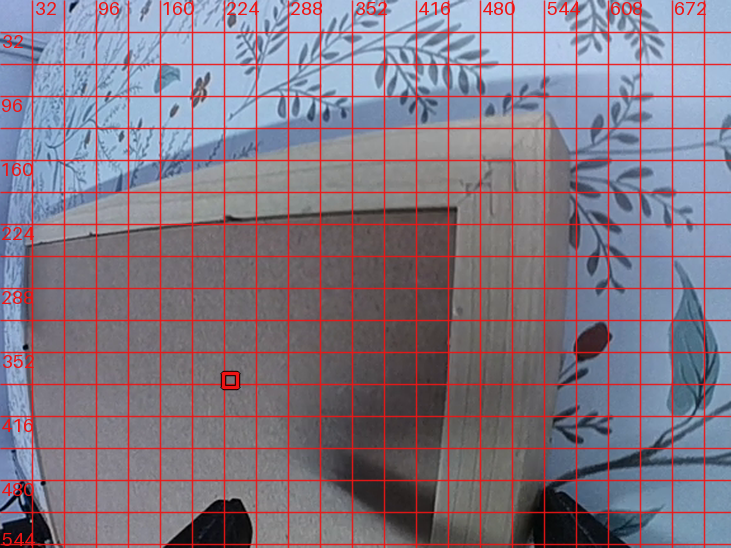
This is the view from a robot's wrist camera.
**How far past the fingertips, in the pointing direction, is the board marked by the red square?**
0.05 m.

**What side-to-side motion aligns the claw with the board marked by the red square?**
0.05 m to the left, roughly.

